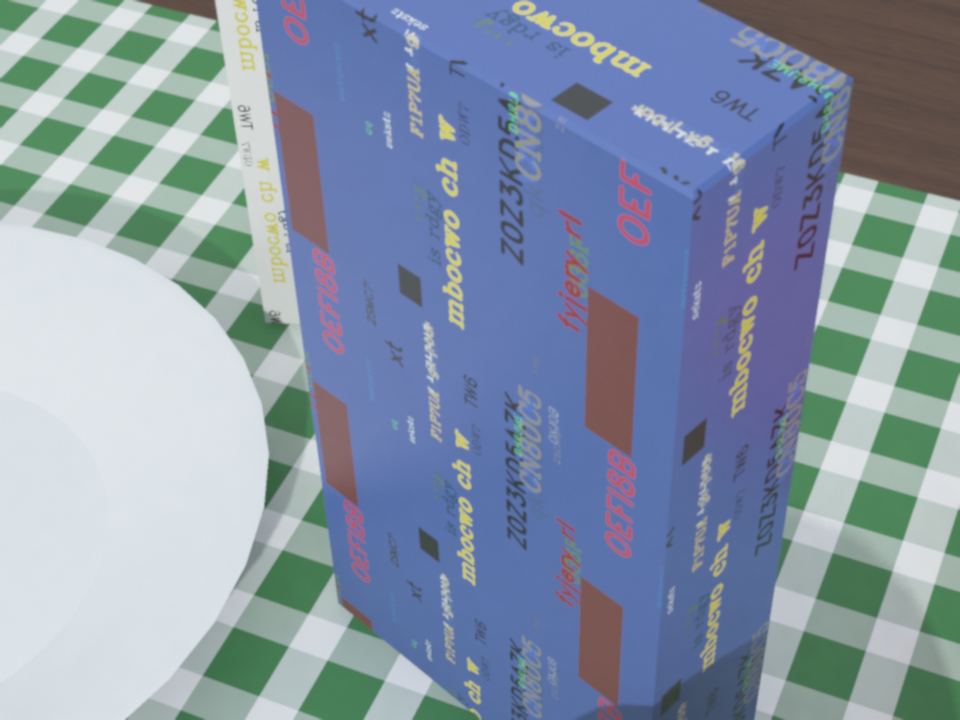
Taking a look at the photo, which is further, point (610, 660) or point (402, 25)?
point (610, 660)

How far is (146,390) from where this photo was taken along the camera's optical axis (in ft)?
1.462

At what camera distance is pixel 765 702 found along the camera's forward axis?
392 mm

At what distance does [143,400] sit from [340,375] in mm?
113

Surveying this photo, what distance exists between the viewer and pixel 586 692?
0.346 m

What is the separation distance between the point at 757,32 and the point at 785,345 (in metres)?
0.053

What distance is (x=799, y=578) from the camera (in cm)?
41.6

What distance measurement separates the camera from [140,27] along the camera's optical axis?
0.576 m

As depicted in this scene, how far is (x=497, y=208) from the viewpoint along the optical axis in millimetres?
276

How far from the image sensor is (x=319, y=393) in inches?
14.13

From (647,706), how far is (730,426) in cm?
6.8

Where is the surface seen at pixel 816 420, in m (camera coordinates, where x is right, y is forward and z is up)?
(0.085, 0.450, -0.015)

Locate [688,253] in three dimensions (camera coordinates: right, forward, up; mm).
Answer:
(29, 248, 15)

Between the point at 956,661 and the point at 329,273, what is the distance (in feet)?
0.567

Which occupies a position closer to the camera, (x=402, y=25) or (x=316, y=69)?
(x=402, y=25)

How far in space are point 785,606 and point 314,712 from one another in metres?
0.110

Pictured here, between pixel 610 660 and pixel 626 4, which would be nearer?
pixel 626 4

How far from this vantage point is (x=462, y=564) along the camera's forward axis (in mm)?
354

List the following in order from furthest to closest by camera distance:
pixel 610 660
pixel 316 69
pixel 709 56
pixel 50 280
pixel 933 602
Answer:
pixel 50 280 → pixel 933 602 → pixel 610 660 → pixel 316 69 → pixel 709 56

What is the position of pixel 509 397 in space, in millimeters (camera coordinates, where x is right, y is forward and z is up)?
(5, 305, -6)

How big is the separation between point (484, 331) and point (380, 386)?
44mm

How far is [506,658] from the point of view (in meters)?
0.364

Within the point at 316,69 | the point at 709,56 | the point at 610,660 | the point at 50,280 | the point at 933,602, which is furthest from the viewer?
the point at 50,280
